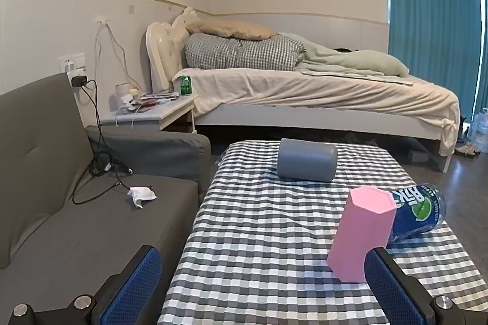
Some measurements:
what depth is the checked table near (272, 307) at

232 millimeters.

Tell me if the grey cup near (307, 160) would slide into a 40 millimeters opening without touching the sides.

No.

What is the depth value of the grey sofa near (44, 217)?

615 millimeters.

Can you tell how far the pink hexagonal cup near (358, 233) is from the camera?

236 millimeters.

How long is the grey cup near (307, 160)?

104 millimeters.

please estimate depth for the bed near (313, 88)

1465 millimeters.

